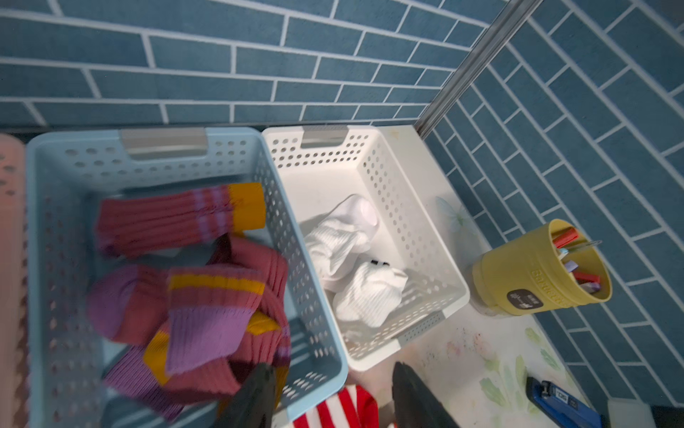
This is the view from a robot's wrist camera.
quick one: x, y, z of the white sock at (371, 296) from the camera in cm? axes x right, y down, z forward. (4.4, 7.6, 28.6)
